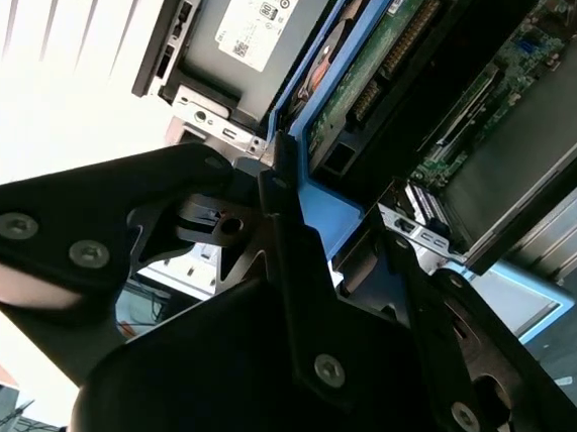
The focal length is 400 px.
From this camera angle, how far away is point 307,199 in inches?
5.12

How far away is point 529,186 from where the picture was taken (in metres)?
0.35

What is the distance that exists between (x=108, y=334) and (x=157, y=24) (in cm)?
27.4

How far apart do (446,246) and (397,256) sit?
0.28m

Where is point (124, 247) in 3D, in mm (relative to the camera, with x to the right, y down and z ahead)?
(-30, 6, 74)

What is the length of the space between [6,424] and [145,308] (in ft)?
4.20

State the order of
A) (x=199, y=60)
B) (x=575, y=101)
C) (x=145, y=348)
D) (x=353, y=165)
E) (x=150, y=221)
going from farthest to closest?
(x=575, y=101) > (x=199, y=60) > (x=353, y=165) > (x=150, y=221) > (x=145, y=348)

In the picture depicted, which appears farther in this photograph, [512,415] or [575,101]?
[575,101]

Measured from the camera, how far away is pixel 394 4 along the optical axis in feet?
0.41

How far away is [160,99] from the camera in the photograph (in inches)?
12.49

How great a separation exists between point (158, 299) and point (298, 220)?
1.58m

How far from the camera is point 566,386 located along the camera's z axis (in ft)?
6.62

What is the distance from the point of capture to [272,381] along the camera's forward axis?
0.07m

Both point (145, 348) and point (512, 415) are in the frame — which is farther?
point (512, 415)

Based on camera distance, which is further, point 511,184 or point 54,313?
point 511,184

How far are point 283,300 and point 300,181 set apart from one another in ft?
0.20

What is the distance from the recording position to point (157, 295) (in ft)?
5.01

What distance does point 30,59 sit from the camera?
467mm

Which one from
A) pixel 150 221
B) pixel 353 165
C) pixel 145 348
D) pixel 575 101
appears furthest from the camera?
pixel 575 101

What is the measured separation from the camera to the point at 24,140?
0.53 m

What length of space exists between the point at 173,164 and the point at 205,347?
0.05 m

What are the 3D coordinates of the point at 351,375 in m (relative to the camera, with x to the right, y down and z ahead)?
(0.011, 0.027, 0.069)

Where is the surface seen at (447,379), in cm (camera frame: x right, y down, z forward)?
(3.1, 3.1, 7.7)
